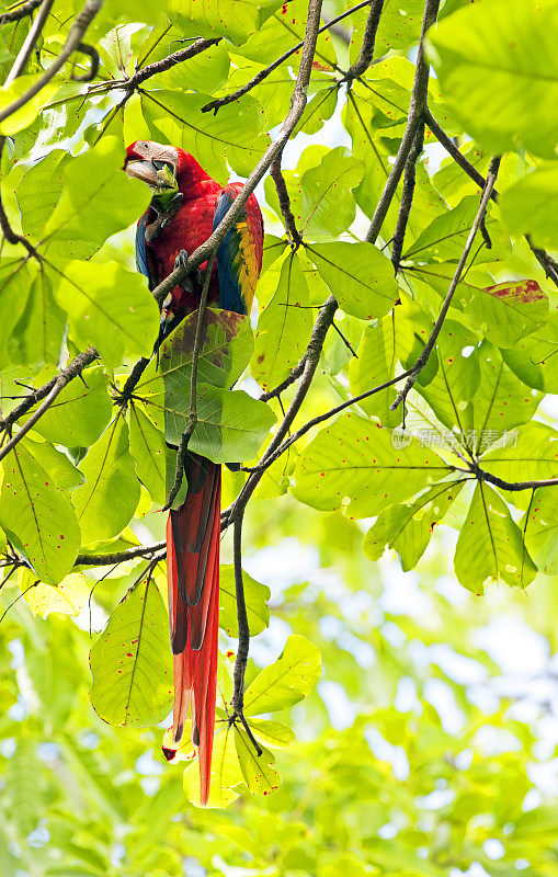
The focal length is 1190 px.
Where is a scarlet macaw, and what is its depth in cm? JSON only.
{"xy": [202, 502], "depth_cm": 152.4}
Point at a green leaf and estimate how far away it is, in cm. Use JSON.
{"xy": [362, 468], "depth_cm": 146.1}
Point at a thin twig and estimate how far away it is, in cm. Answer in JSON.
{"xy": [452, 285], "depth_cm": 130.2}
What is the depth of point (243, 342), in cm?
129.8
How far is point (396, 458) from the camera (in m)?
1.449
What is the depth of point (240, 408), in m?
1.287
